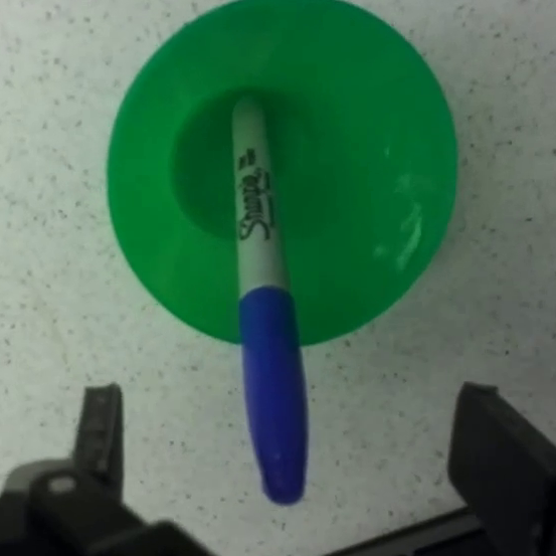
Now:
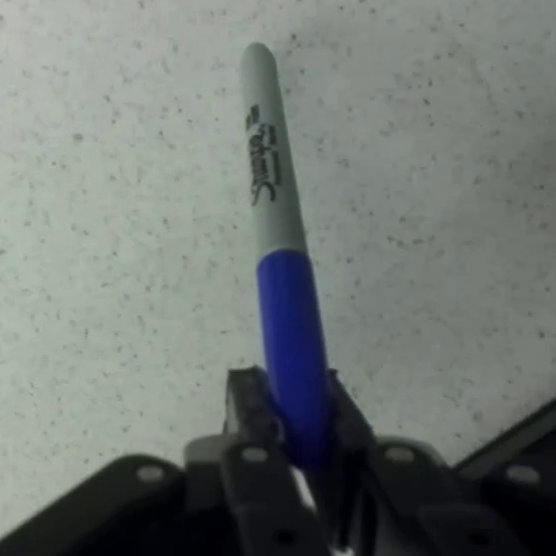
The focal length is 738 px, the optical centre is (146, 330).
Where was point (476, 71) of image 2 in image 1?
[55, 328]
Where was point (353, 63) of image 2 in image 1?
out of view
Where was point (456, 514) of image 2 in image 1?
on the gripper
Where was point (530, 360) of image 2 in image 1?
out of view
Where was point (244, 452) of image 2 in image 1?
on the gripper
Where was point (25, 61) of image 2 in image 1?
out of view
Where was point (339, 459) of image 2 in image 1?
on the gripper
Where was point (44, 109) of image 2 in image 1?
out of view
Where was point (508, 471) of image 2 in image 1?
on the gripper
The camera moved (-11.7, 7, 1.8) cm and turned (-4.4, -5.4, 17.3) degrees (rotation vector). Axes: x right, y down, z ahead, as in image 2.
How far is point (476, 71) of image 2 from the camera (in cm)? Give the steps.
Same point in image 1: (55, 328)
Lens distortion: small
With the camera's turn undone = (55, 328) rotated by (4.4, 5.4, -17.3) degrees = (119, 289)
Shift in x = 119 − 476 = -357 px
Pixels from centre = 119 − 146 = -27 px
Depth = (focal length × move right − pixels from centre × move ahead) / shift = (738 × (-11.7) − (-27) × 1.8) / (-357) = (-8634.6 − (-48.6)) / (-357) = -8586 / (-357) = 24.1 cm
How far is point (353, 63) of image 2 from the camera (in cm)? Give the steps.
Same point in image 1: out of view, so can't triangulate
Depth by eye ≈ 24.0 cm
